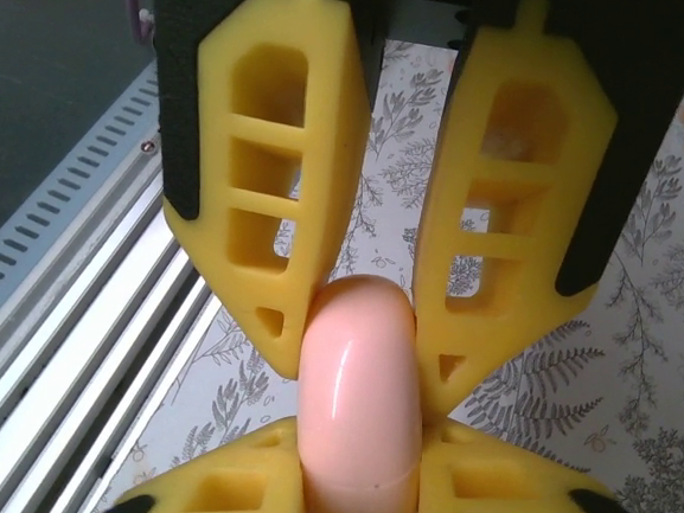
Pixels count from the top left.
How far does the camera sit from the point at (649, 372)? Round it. around 0.28 metres
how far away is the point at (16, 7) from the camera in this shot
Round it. around 0.41 metres
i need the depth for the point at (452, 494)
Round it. around 0.06 metres
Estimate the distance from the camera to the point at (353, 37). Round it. around 0.06 metres
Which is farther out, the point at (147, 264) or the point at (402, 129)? the point at (402, 129)
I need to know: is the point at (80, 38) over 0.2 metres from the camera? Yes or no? yes
